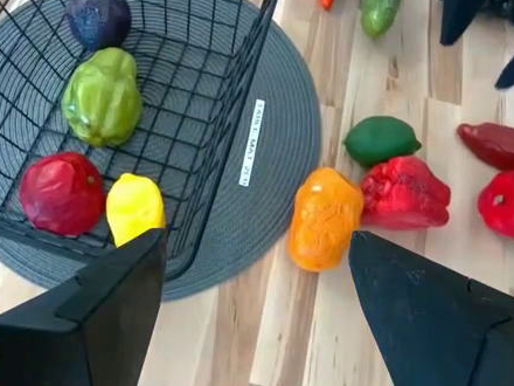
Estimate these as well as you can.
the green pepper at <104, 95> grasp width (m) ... 0.063
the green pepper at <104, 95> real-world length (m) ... 0.091
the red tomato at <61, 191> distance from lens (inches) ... 11.3
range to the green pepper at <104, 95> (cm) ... 31.7
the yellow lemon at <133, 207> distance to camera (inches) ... 11.9
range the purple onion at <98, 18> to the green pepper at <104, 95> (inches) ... 3.4
